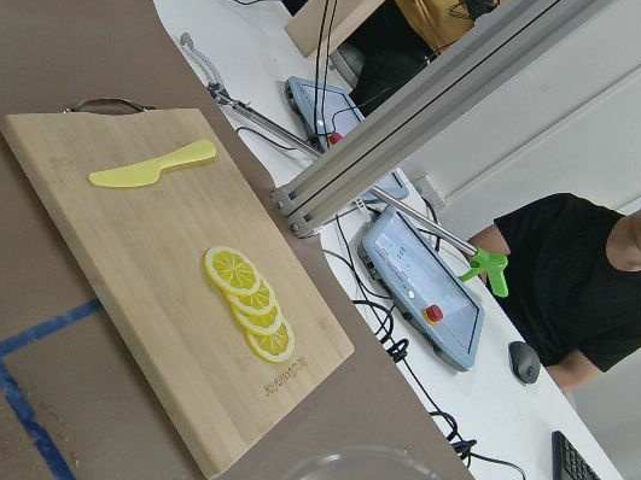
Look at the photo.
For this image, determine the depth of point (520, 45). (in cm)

50.7 centimeters

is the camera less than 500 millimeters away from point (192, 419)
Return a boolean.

true

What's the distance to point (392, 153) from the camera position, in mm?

587 millimeters

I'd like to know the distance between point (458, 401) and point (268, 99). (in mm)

637 millimeters

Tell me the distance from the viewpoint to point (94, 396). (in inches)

15.5 inches

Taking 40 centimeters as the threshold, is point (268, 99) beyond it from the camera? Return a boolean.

true

